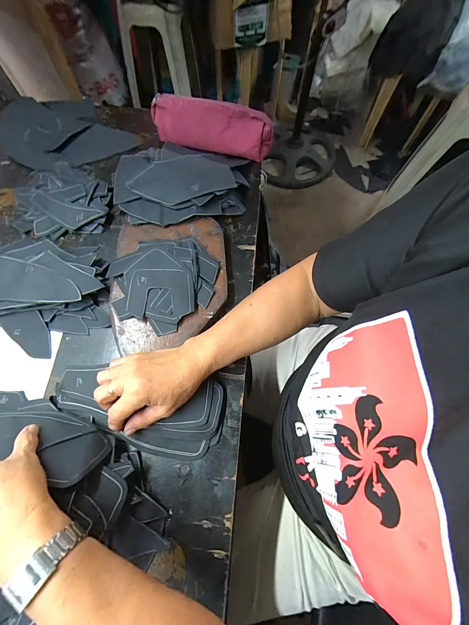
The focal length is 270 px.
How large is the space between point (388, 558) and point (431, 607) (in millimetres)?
29

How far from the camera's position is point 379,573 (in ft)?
0.574

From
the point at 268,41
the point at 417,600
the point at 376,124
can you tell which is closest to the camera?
the point at 417,600

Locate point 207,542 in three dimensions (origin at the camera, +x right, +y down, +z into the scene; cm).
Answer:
(-3.2, 27.0, 29.5)

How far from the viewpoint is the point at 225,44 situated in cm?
128.2

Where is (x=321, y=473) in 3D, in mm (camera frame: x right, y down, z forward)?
(82, 153, 246)

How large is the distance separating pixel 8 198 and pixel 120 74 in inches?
63.32

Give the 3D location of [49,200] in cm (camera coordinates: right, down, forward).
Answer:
(-32.2, -19.2, 46.5)

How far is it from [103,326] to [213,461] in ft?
0.828

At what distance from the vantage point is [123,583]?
193mm

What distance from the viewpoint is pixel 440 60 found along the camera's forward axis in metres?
1.064

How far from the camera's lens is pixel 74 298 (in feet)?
1.257

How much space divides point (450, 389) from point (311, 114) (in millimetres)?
1774

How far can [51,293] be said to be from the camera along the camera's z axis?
37.7 cm

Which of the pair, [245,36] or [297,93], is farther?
[297,93]

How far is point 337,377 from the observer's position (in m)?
0.250

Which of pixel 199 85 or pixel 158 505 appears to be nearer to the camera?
pixel 158 505

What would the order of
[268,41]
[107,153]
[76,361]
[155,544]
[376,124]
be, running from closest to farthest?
[155,544], [76,361], [107,153], [268,41], [376,124]

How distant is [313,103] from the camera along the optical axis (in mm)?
1485

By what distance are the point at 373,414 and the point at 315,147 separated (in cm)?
160.6

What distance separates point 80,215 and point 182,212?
17.5 centimetres

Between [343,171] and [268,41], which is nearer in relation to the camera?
[268,41]

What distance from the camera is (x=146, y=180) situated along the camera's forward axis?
45.2 cm
